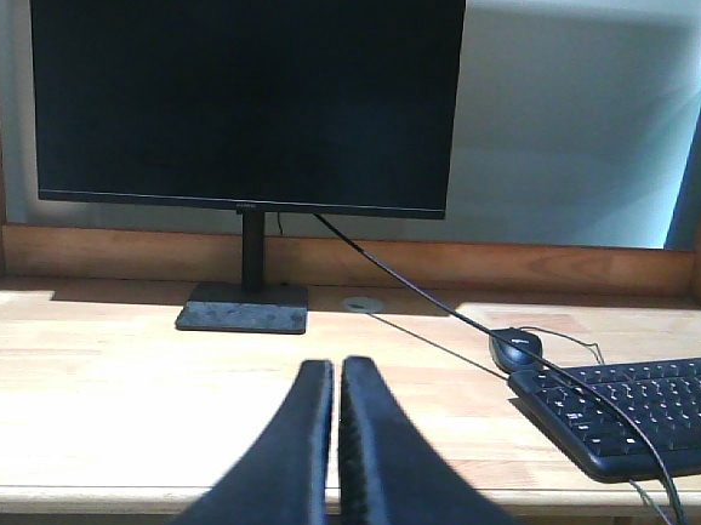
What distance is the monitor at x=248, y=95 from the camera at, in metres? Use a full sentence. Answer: The range from the camera to the monitor at x=248, y=95 is 0.757 metres.
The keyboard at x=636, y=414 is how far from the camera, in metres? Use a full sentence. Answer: Along the camera's viewing axis, the keyboard at x=636, y=414 is 0.599 metres out.
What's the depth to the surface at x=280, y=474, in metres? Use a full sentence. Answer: Along the camera's viewing axis, the surface at x=280, y=474 is 0.077 metres out.
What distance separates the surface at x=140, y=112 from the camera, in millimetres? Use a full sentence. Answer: The surface at x=140, y=112 lies at roughly 747 millimetres from the camera.
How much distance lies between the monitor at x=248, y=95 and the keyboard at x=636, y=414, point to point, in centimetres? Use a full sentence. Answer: Measured in 3D, the distance from the monitor at x=248, y=95 to the keyboard at x=636, y=414 is 56.6 centimetres.
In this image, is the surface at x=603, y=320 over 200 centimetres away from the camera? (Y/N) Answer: N
